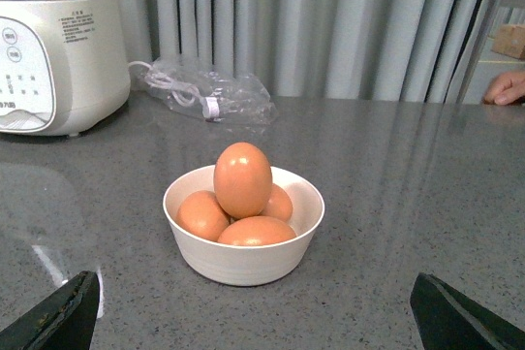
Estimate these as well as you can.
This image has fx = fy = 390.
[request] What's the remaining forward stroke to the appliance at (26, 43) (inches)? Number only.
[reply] 14.2
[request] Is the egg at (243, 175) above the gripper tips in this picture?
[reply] yes
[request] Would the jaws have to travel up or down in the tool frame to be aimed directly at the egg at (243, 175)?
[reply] down
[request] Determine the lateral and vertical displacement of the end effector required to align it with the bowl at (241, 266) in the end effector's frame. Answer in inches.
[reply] 0.3 right, 3.6 down
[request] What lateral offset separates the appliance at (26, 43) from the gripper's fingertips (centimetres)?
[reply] 21.4 left
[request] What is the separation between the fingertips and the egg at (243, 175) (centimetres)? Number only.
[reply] 16.7
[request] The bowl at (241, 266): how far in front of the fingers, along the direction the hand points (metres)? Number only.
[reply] 0.118
